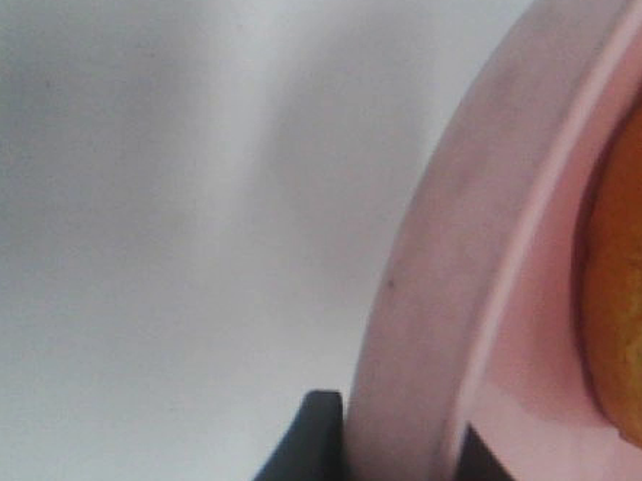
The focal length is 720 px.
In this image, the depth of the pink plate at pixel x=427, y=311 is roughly 8.3 cm.
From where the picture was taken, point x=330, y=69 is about 21.7 cm away.
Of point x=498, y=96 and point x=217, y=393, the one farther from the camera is point x=217, y=393.
